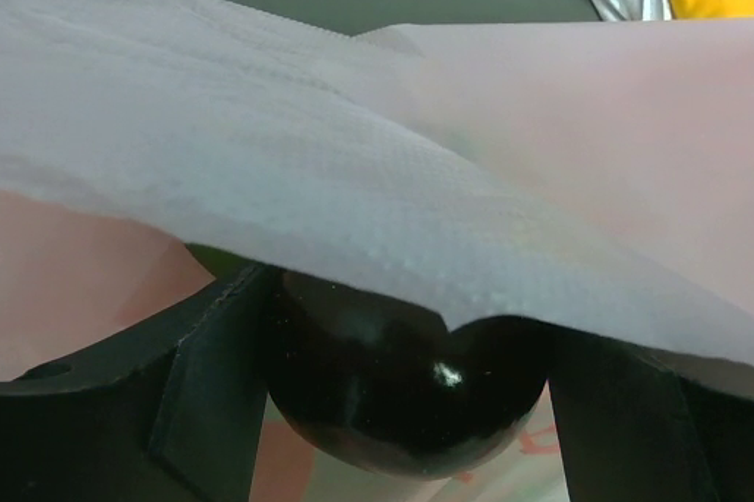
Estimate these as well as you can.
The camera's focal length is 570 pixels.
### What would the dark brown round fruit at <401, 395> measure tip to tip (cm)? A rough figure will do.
6

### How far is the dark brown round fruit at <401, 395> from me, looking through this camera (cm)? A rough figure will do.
11

